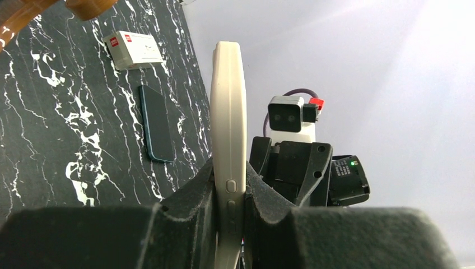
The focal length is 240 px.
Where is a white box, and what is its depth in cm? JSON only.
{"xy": [133, 47], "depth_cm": 40.1}
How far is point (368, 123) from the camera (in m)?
0.697
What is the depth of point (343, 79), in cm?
71.3
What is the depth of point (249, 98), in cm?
79.2
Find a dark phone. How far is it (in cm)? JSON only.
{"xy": [154, 109], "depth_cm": 45.6}
